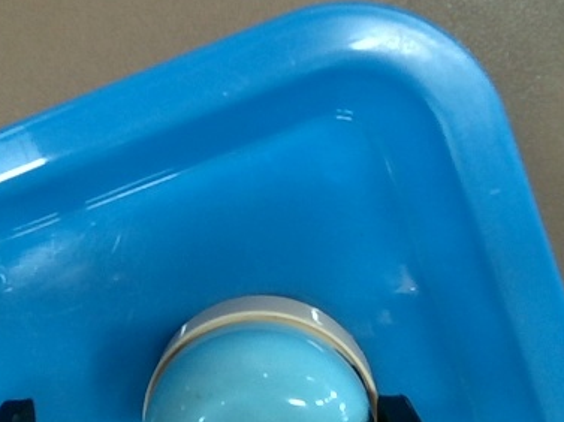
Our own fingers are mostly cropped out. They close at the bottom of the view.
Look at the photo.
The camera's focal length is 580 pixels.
vertical offset of the blue tray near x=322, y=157 from the tool axis in the tool frame? Report lengths in cm. Roughly is fine.
=> Up 7 centimeters.
If I wanted my jaws lined up with the blue tray, how far would I slide sideways? Report lengths in cm. Roughly is fine.
=> Right 3 centimeters.
